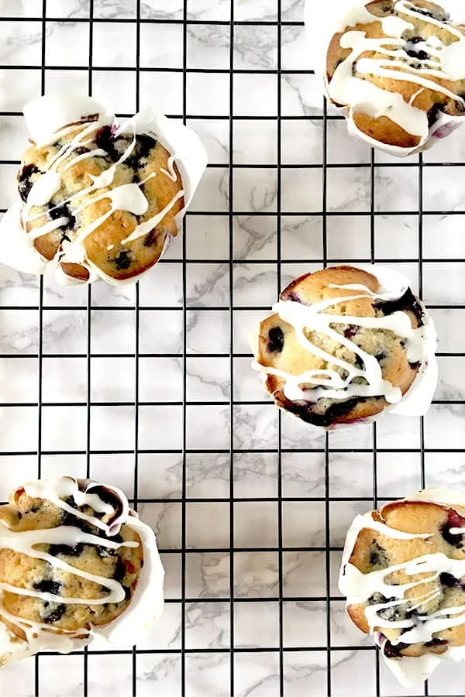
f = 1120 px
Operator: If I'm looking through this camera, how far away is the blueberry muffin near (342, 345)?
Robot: Its depth is about 18.2 inches.
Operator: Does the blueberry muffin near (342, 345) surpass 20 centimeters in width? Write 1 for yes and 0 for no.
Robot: 0
